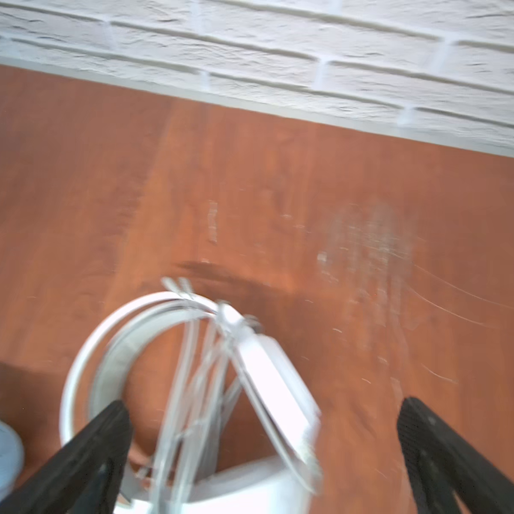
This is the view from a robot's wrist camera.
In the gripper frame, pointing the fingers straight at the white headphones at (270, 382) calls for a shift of 0.007 m right and 0.094 m down.
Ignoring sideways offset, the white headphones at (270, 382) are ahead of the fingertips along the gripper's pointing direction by 0.092 m.
